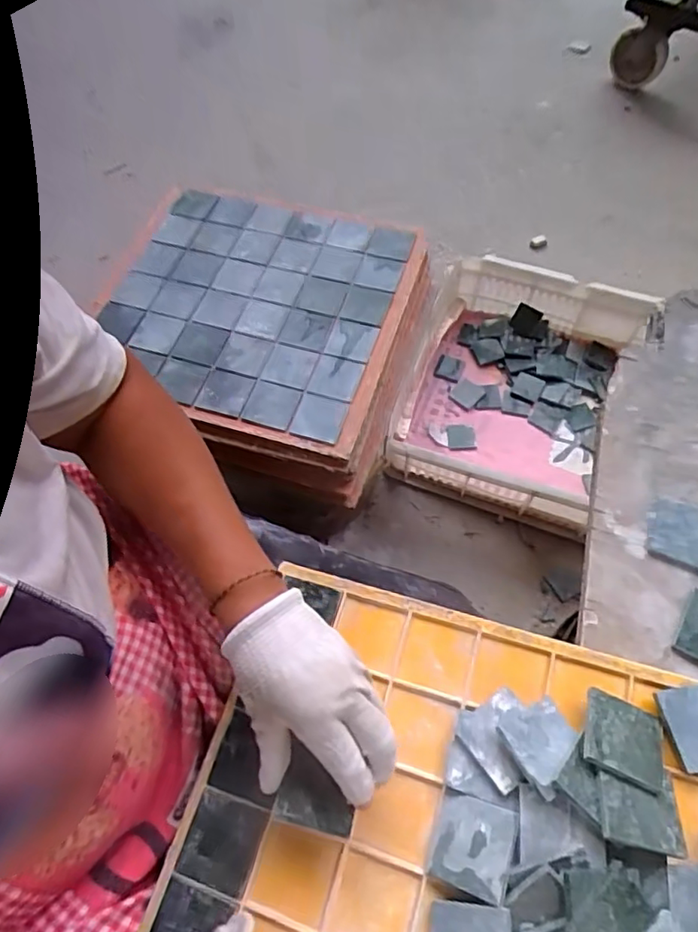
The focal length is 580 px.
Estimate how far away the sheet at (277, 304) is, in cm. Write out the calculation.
Endpoints: (131, 265), (392, 335)
True size: about 29.4 cm
Apparent size = sqrt((392 - 131)^2 + (335 - 265)^2) = 270 px
Distance from the camera = focal length * true size / apparent size = 580 * 29.4 / 270 = 63.2 cm
